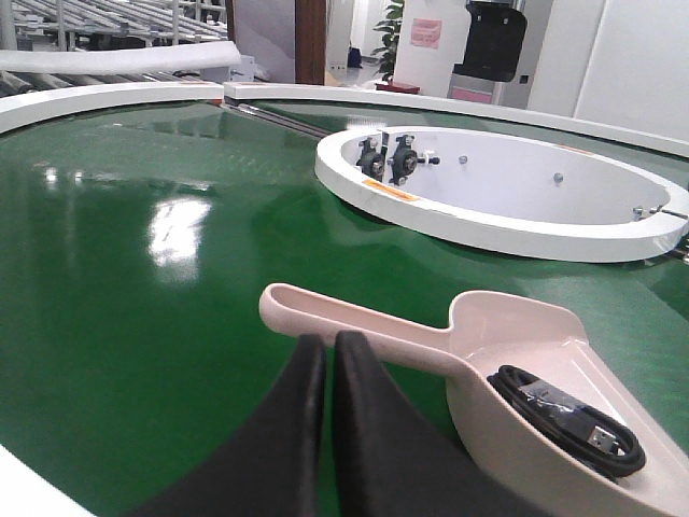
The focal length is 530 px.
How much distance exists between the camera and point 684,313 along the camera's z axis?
0.540 m

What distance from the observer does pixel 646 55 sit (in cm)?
312.1

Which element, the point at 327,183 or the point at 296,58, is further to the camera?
the point at 296,58

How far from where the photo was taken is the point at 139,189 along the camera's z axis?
69.0 cm

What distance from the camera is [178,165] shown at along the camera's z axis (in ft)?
2.627

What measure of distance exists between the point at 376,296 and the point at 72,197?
1.269ft

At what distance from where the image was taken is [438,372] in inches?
12.05

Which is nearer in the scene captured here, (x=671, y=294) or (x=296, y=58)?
(x=671, y=294)

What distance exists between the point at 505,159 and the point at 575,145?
37.1 centimetres

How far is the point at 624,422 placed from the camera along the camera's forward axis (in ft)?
1.213

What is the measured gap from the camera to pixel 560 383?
15.86 inches

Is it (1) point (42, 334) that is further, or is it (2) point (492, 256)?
(2) point (492, 256)

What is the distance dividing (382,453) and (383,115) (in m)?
1.462

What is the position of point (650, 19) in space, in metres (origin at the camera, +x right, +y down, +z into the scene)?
(1.841, -1.228, 3.071)

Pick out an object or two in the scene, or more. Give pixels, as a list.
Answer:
- dustpan handle (355,324)
- cable (565,418)

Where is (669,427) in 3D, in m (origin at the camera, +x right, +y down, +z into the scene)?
(0.238, 0.136, 0.375)

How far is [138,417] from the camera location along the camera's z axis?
0.323 meters

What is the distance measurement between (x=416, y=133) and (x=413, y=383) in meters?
0.798
